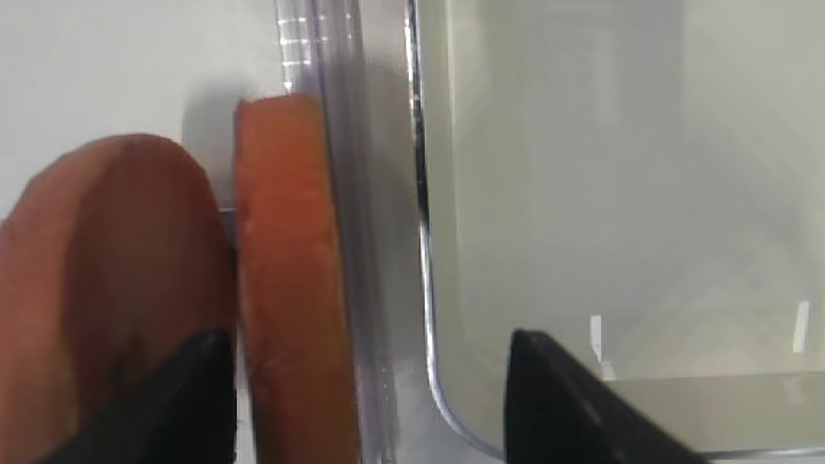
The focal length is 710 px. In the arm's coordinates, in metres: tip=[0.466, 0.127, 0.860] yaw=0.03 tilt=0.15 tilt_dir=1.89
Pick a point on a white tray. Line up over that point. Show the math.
White tray: pixel (617, 39)
Spot straight below the gripper: (370, 358)
Gap right in the image ≈ 0.062 m
Gap up in the image ≈ 0.051 m
Image right, in the arm's axes = (cos(yaw), sin(yaw)) = (cos(0.03), sin(0.03)) = (1.000, 0.030)
Image up, in the arm's axes = (-sin(yaw), cos(yaw)) = (-0.030, 1.000)
Move = gap right × image right + gap up × image up = 0.062 × (1.000, 0.030) + 0.051 × (-0.030, 1.000) = (0.060, 0.053) m
Target = tip + move = (0.466, 0.127) + (0.060, 0.053) = (0.526, 0.180) m
Distance to move = √(0.060² + 0.053²) = 0.080 m
Lined up before the move (within 0.02 m)? 0.080 ≥ 0.02, so no
